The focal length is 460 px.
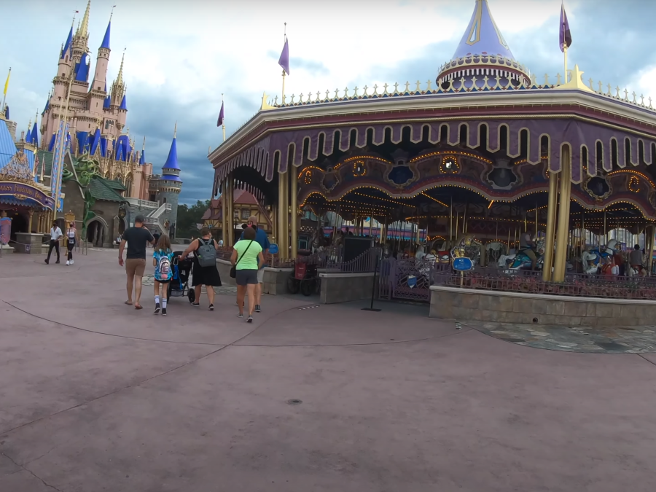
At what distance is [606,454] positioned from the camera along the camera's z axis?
3522 mm

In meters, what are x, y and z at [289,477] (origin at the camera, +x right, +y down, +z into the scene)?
(-0.24, 1.47, 2.94)

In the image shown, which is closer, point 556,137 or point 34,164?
point 556,137

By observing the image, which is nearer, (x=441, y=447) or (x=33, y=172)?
(x=441, y=447)

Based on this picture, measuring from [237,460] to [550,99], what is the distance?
33.9 feet

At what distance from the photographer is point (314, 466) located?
10.2ft

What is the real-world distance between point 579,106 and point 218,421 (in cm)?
1032

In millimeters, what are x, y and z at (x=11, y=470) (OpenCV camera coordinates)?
(-1928, 1367, 2805)

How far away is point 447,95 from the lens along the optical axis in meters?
11.0

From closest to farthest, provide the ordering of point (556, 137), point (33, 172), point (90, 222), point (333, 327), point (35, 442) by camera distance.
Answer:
point (35, 442) < point (333, 327) < point (556, 137) < point (33, 172) < point (90, 222)

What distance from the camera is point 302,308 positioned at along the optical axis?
10277 millimetres

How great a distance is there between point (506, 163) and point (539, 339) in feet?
22.2

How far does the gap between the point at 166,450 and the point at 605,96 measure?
11.4 m

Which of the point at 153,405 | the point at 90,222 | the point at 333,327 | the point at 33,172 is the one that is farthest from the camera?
the point at 90,222

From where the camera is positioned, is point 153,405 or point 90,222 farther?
point 90,222

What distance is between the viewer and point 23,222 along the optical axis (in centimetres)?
2781

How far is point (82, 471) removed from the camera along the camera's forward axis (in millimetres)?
2861

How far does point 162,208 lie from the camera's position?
63.6 metres

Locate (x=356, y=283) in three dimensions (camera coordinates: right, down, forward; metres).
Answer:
(0.77, 1.02, 12.47)

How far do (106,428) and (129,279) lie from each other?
5648mm

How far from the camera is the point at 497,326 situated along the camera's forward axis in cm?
917

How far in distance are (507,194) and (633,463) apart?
435 inches

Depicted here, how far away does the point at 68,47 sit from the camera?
71812 millimetres
